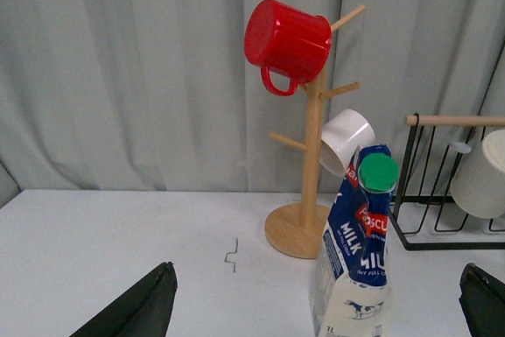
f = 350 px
Q1. Estimate the distance from the fingertips to the milk located at (358, 257).
A. 13.9 cm
B. 21.8 cm
A1. B.

